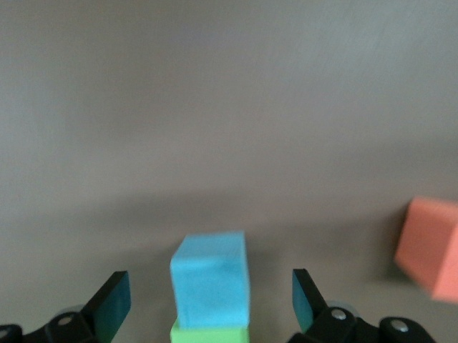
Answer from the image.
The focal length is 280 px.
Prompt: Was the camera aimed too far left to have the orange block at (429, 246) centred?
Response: yes

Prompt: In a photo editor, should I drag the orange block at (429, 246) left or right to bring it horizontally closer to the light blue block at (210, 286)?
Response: left

